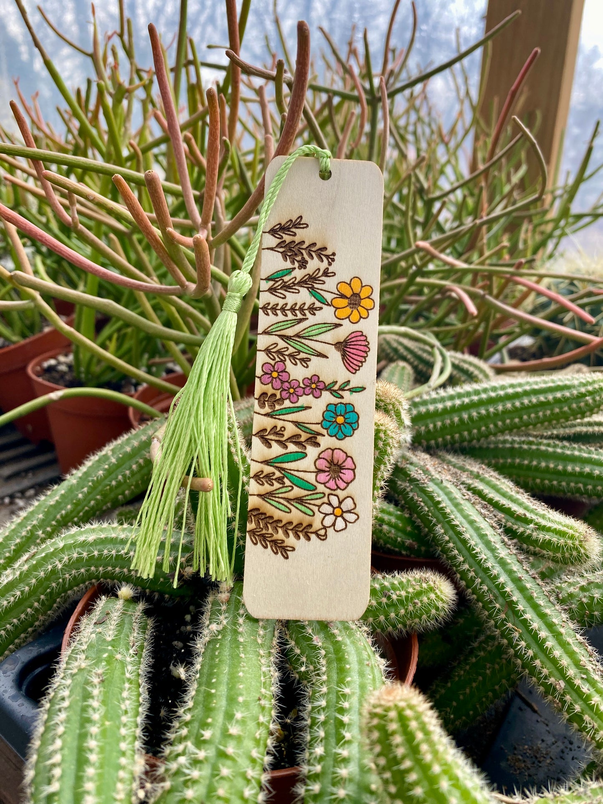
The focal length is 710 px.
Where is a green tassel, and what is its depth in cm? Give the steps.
Location: (206, 431)
Opposite edges: (167, 569), (299, 148)
Size in pixels = √((299 - 167)² + (569 - 148)²) = 441 px
True size ≈ 14.5 cm
Depth = focal length · true size / size in pixels = 710 · 14.5 / 441 = 23.3 cm
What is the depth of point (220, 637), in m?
0.237
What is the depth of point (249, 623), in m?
0.244
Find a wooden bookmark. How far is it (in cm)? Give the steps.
Location: (314, 395)
Opposite edges: (305, 616), (334, 160)
Size in pixels = √((334 - 305)² + (616 - 160)²) = 457 px
True size ≈ 15.9 cm
Depth = focal length · true size / size in pixels = 710 · 15.9 / 457 = 24.7 cm
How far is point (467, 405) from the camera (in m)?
0.331
